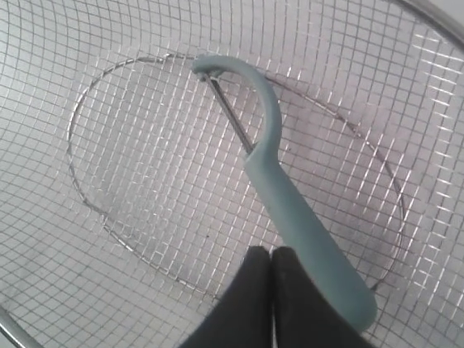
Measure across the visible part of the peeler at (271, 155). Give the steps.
Real size ≈ 15.5 cm
Opposite edges: (219, 55), (363, 329)
Size in the image = √((363 - 219)² + (329 - 55)²) = 310 px
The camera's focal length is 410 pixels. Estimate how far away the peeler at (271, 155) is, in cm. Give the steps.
Depth = focal length × real size / size in the image = 410 × 15.5 / 310 = 20.5 cm
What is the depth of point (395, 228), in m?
0.20
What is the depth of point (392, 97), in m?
0.20
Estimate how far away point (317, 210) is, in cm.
21.1
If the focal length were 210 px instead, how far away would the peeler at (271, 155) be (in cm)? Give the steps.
Depth = focal length × real size / size in the image = 210 × 15.5 / 310 = 10.5 cm
